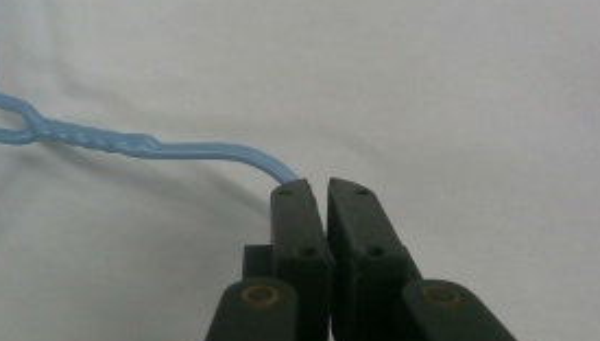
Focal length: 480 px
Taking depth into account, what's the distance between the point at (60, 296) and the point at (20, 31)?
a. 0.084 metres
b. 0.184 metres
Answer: a
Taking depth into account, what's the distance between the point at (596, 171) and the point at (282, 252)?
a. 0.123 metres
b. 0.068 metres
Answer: a
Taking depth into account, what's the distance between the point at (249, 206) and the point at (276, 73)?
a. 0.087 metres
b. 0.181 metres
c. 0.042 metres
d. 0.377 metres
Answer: c
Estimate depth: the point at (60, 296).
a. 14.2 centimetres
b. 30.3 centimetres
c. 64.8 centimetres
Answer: a
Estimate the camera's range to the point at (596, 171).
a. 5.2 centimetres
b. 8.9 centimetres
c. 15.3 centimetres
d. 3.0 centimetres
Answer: c
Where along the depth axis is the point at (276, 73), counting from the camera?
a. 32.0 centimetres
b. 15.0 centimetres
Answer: b
